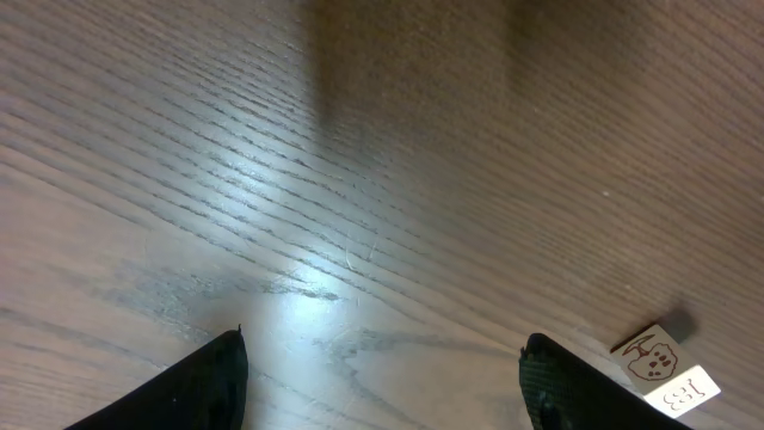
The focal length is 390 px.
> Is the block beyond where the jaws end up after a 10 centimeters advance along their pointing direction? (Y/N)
N
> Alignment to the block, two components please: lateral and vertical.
To face the block head-on, the hand should translate 14.4 centimeters right and 8.7 centimeters down.
